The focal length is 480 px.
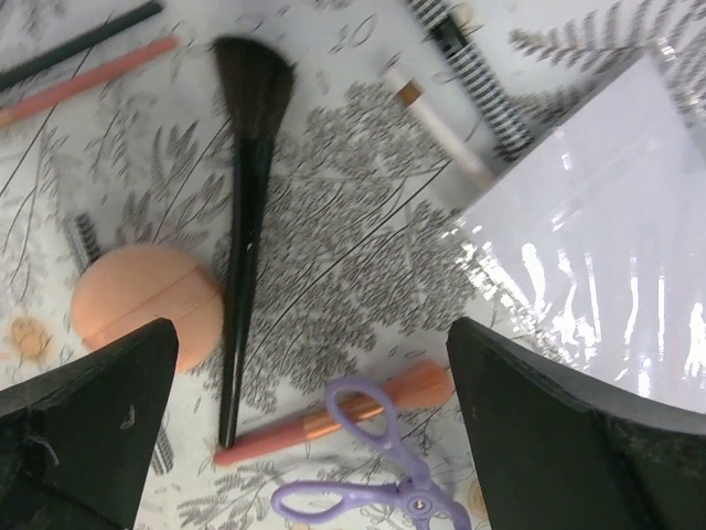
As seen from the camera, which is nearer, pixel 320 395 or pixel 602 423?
pixel 602 423

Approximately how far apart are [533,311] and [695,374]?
0.079m

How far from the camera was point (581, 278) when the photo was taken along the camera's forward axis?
0.651 feet

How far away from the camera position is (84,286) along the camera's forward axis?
0.178 meters

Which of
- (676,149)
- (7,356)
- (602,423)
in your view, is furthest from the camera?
(7,356)

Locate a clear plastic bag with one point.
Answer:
(614, 243)

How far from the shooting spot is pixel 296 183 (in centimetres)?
18.2

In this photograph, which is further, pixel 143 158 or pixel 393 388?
pixel 393 388

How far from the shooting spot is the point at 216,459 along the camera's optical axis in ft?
0.737

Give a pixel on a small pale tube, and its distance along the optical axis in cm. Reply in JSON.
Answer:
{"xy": [439, 127], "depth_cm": 17.2}

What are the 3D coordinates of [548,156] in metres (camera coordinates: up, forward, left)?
(0.039, 0.175, -0.069)

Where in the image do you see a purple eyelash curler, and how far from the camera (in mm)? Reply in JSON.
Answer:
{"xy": [418, 504], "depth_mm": 224}

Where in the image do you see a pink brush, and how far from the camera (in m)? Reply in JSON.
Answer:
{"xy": [293, 432], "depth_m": 0.217}

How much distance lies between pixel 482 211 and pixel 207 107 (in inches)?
4.24

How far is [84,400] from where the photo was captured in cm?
8.6

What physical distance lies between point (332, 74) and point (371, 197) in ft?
0.152

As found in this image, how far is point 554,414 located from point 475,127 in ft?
0.385

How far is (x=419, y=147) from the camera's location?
0.178 metres

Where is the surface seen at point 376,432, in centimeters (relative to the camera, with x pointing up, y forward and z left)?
(-7.9, 22.6, -1.1)

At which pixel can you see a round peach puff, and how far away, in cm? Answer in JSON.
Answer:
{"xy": [146, 304], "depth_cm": 17.9}

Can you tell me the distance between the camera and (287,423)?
0.222 m

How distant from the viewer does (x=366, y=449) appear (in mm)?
229

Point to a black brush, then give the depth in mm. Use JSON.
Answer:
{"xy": [246, 199], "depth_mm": 175}
